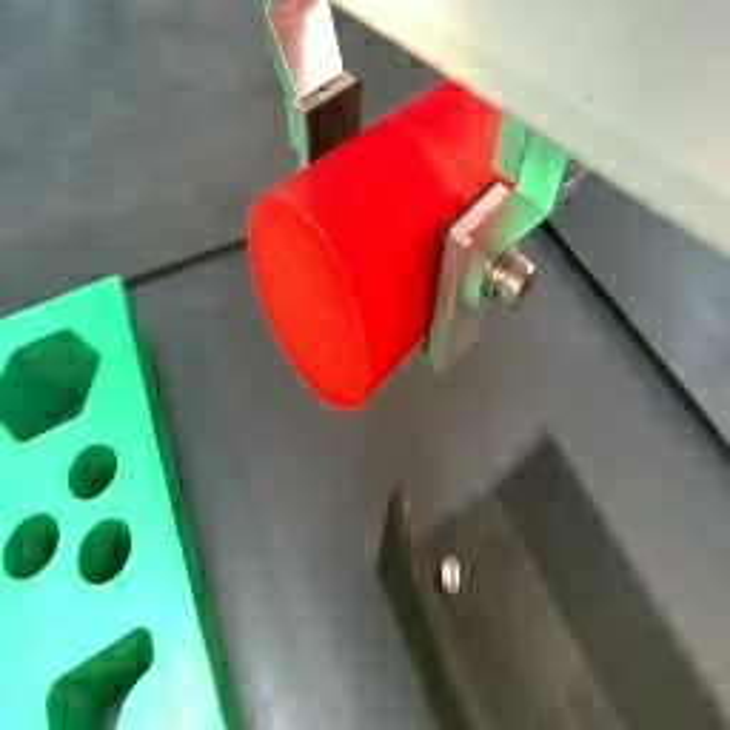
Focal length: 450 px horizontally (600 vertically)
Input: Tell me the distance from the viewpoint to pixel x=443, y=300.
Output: 11.5 centimetres
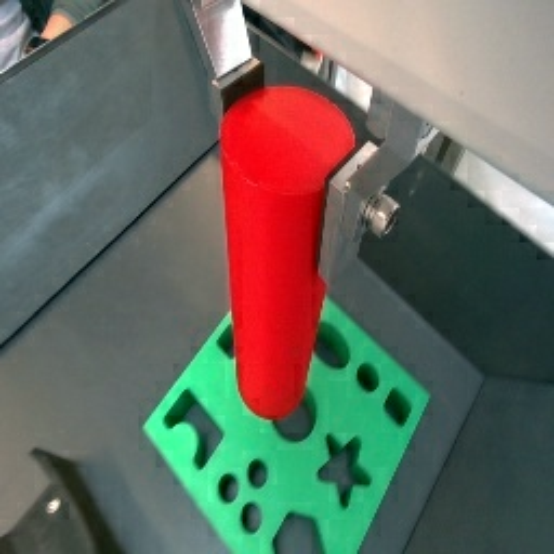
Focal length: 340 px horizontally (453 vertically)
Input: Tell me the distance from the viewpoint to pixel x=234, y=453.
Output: 36.1 centimetres
